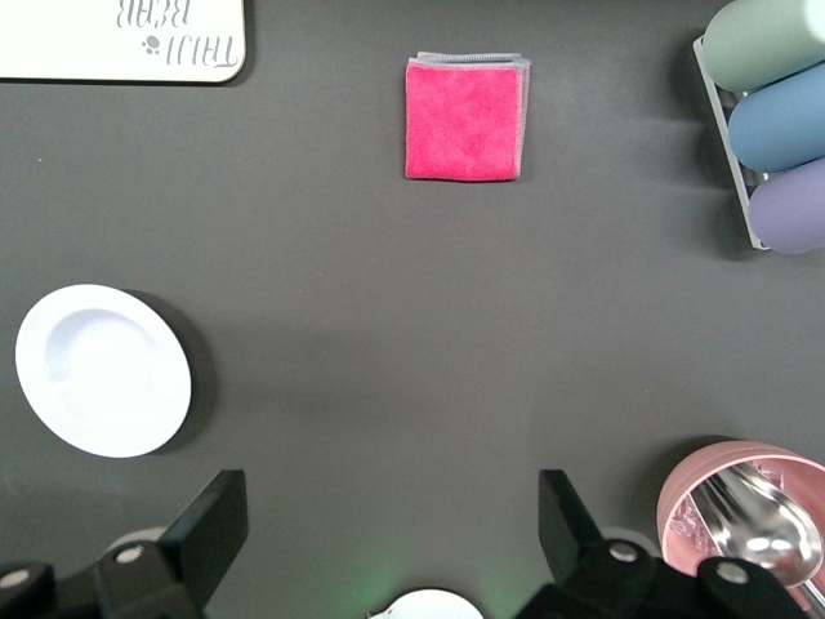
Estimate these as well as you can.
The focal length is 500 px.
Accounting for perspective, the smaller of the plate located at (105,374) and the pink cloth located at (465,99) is the pink cloth.
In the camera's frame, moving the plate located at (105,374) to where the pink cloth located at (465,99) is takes 17.4 inches to the right, 11.5 inches up and 4.7 inches back.
